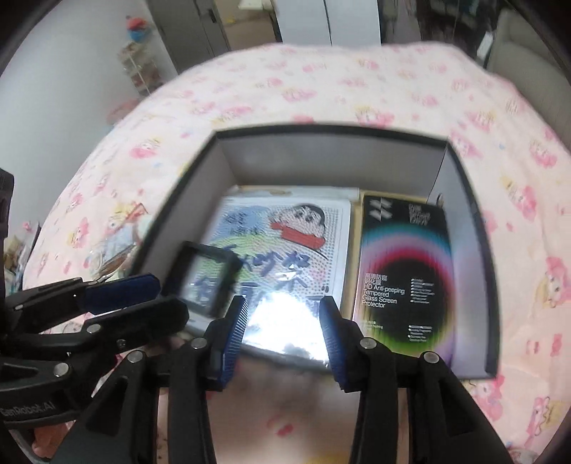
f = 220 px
Please tell me whether the spot at pixel x=301, y=136 or the spot at pixel x=121, y=307 is farther from the camera.
spot at pixel x=301, y=136

Estimate the camera's range to the spot at pixel x=367, y=91. (Unit: millimeters) Just the number.
431

I want to know how far the spot at pixel x=153, y=97 is from the spot at pixel x=367, y=91. (Unit: millimeters) Just the number.
987

